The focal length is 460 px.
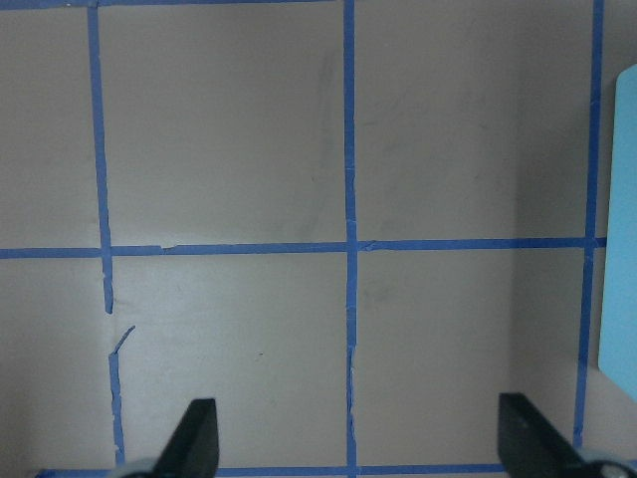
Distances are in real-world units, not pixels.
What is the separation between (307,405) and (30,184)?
14.05 inches

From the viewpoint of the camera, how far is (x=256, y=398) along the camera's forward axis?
48.0 cm

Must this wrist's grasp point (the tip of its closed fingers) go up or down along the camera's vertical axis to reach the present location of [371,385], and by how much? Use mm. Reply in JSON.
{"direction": "down", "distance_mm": 96}

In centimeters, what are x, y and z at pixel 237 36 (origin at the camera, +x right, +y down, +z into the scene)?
(-8.3, -18.9, 43.6)

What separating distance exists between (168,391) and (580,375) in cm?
42.9

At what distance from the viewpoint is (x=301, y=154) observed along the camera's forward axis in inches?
17.68

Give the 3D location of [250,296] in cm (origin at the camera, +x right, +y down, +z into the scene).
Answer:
(-7.5, 6.1, 46.6)

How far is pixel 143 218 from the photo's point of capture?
1.501 feet

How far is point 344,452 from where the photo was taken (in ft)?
1.596

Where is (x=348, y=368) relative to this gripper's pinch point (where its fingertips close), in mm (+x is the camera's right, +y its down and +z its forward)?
(14, 78, 316)

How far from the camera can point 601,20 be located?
1.420ft

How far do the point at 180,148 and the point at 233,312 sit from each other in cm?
17.1

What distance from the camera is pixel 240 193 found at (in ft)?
1.489

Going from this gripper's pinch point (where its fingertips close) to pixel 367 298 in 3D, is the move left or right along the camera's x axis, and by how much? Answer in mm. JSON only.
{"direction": "right", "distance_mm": 33}

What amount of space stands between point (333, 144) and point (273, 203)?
3.26 inches

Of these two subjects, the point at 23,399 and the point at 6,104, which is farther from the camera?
the point at 23,399

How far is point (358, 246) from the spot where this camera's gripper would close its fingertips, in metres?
0.305

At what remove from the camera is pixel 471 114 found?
0.444m

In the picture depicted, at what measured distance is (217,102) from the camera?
0.443 m

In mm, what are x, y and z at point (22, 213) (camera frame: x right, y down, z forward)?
(-302, -22, 457)

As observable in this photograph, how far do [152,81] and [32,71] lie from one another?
4.61 inches

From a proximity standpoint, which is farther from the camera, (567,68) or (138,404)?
(138,404)

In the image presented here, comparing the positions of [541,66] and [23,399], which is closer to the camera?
[541,66]

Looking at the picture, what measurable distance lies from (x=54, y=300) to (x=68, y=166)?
137 millimetres

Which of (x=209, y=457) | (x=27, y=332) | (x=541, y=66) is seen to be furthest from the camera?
(x=27, y=332)

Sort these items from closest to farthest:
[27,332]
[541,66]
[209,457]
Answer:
[209,457], [541,66], [27,332]

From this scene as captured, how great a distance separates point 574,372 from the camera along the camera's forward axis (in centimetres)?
47.5
